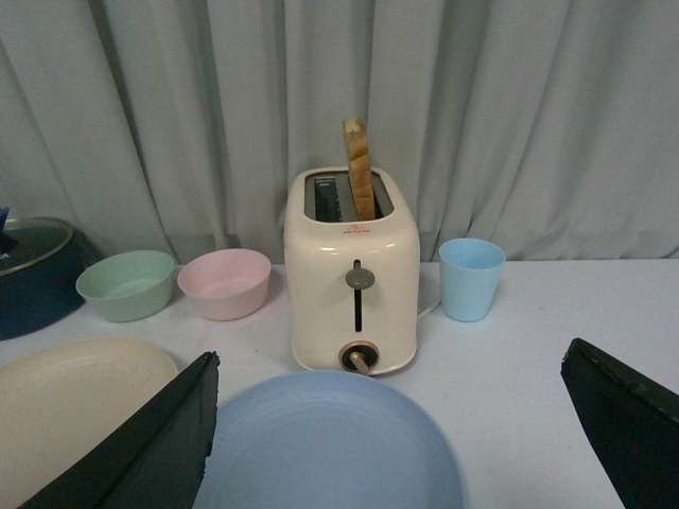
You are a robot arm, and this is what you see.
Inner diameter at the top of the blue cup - 2.6in
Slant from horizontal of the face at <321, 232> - 4 deg
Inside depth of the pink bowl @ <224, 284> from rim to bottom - 1.6in
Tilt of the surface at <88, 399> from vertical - 88 deg
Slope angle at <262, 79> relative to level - 86 deg
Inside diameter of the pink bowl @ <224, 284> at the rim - 4.2in
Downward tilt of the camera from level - 30 deg
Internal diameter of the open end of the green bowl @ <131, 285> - 4.1in
